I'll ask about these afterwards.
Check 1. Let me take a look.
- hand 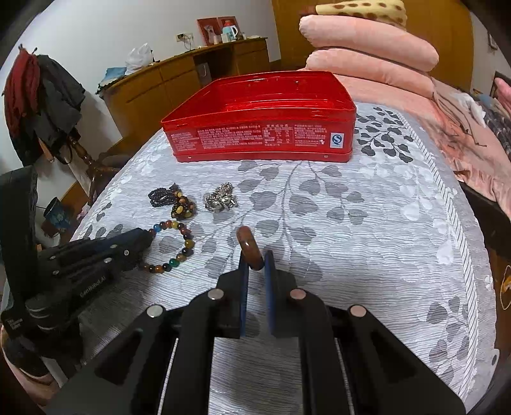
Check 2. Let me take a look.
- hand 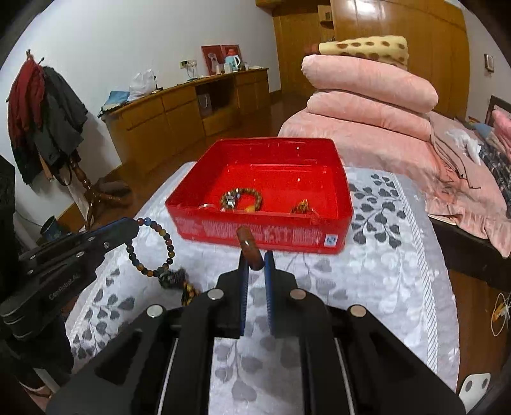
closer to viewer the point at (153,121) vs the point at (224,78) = The point at (153,121)
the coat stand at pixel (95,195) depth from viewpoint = 113.8 cm
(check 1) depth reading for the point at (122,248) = 13.3 cm
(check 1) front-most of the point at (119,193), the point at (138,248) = The point at (138,248)
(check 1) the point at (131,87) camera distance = 102.4 cm
